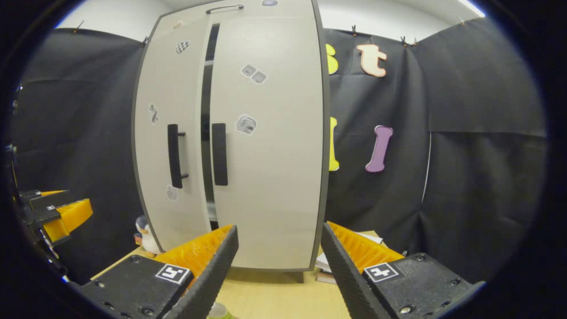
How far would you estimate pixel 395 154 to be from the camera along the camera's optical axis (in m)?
0.900

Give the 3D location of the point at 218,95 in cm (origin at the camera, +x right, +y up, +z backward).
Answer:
(-13.4, 15.3, -34.0)

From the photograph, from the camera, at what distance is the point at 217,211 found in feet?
1.263

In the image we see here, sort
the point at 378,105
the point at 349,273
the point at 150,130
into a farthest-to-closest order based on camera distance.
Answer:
the point at 378,105, the point at 150,130, the point at 349,273

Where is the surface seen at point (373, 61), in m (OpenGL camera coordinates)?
(0.543, 0.649, -0.826)

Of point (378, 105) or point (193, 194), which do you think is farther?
point (378, 105)

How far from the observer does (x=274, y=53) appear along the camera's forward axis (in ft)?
1.082

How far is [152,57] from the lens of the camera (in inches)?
12.39

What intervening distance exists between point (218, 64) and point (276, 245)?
1.650 ft

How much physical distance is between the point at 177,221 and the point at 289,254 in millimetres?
307

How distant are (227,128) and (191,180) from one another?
15.2cm

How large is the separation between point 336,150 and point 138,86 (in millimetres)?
904

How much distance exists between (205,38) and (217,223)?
503 mm

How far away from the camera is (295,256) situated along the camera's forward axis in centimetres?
41.8

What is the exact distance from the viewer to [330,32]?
0.851m

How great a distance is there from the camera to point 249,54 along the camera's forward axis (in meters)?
0.327

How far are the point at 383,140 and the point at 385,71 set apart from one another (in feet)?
1.546

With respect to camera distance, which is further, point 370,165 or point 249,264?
point 370,165

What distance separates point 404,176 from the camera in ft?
2.993

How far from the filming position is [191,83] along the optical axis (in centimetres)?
32.0

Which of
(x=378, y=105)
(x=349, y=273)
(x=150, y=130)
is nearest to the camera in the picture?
(x=349, y=273)

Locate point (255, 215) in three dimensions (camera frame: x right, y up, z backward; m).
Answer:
(-0.063, -0.144, -0.390)
